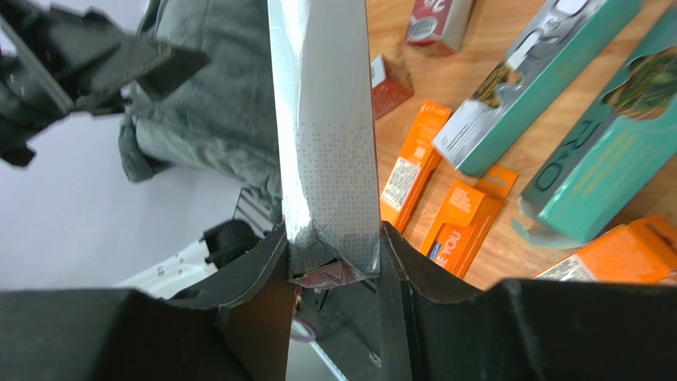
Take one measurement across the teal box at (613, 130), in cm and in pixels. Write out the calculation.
Physical size: about 6.1 cm
Edge pixels: (587, 110), (660, 168)
Size in the image = sqrt((660 - 587)^2 + (168 - 110)^2) = 93 px
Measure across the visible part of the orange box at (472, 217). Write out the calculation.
Physical size: about 5.0 cm
Edge pixels: (443, 202), (490, 227)
Size in the image = sqrt((490 - 443)^2 + (227 - 202)^2) = 53 px
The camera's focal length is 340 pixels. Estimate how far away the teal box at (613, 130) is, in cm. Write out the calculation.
Depth = focal length * physical size / size in the image = 340 * 6.1 / 93 = 22.3 cm
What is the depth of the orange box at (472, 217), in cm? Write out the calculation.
Depth = focal length * physical size / size in the image = 340 * 5.0 / 53 = 32.1 cm
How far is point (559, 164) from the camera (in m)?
0.256
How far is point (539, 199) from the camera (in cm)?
25.7
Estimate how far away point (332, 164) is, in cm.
12.1
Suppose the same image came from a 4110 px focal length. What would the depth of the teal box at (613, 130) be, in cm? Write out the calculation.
Depth = focal length * physical size / size in the image = 4110 * 6.1 / 93 = 269.6 cm
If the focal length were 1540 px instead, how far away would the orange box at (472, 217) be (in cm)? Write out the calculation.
Depth = focal length * physical size / size in the image = 1540 * 5.0 / 53 = 145.3 cm
